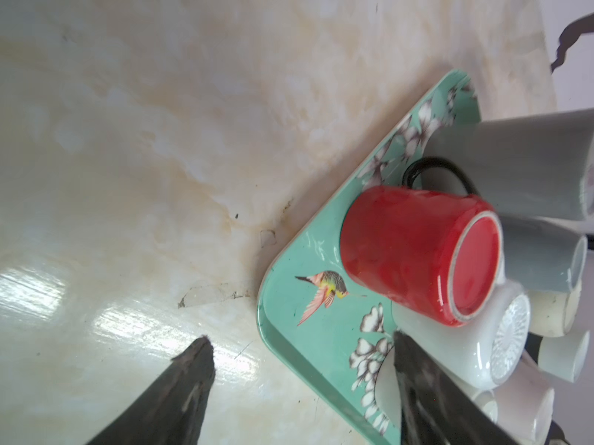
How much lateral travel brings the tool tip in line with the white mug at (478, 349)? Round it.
13 centimetres to the right
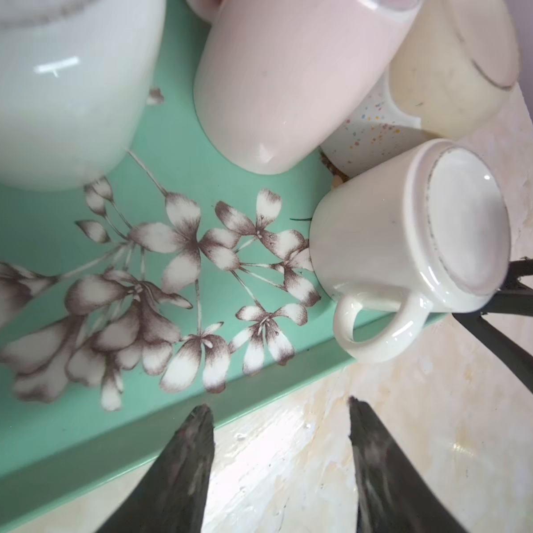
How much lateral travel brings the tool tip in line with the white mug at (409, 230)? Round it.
6 centimetres to the right
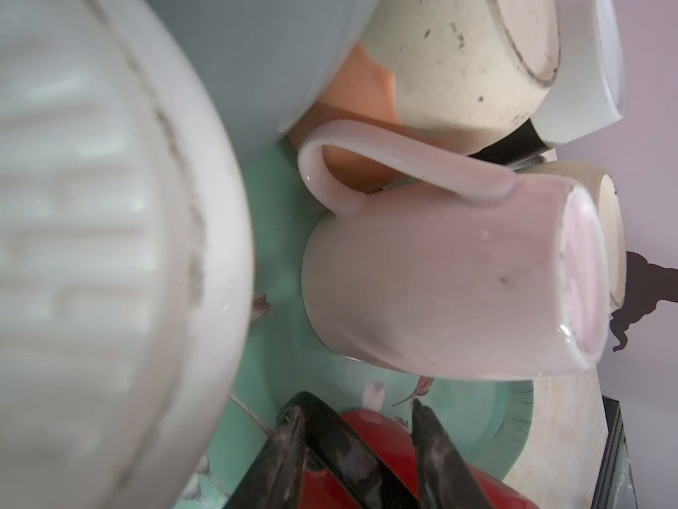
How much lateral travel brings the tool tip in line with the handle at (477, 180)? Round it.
4 centimetres to the right
